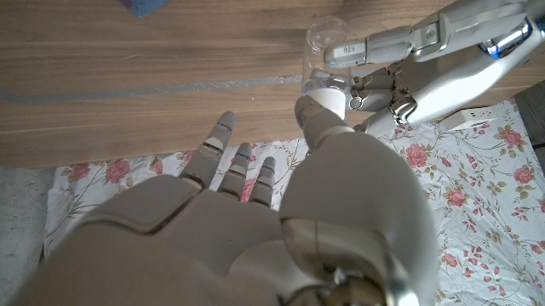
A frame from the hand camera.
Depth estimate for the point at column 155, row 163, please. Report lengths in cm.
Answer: 53.7 centimeters
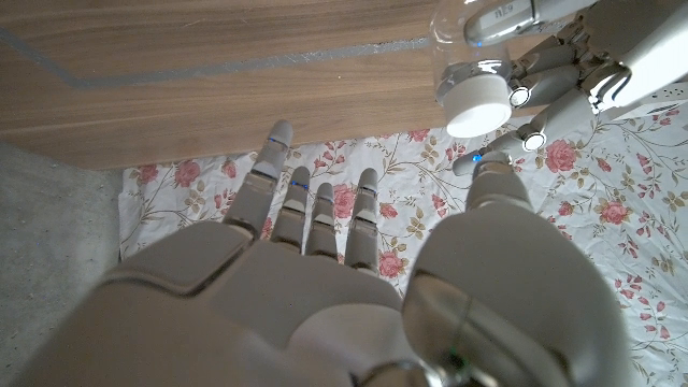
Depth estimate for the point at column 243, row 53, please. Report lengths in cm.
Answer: 31.8 centimeters
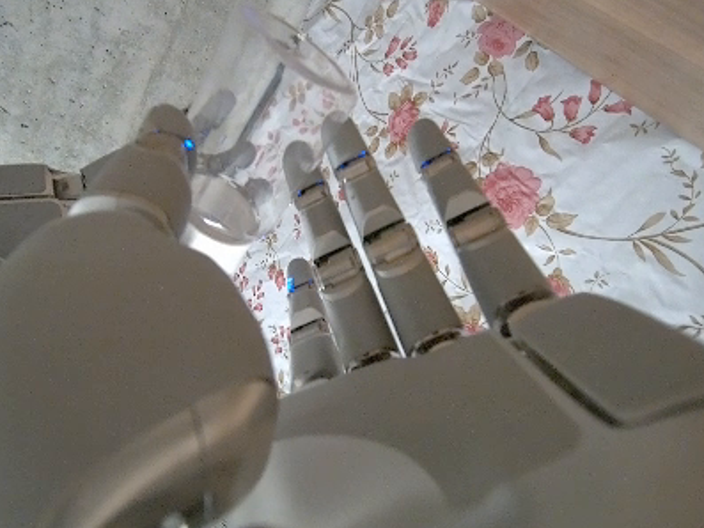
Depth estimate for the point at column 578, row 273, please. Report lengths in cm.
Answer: 47.5 centimeters
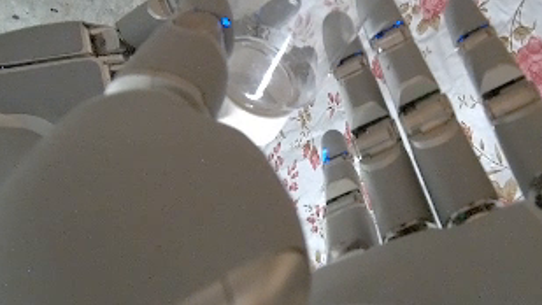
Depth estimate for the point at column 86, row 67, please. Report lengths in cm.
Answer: 23.2 centimeters
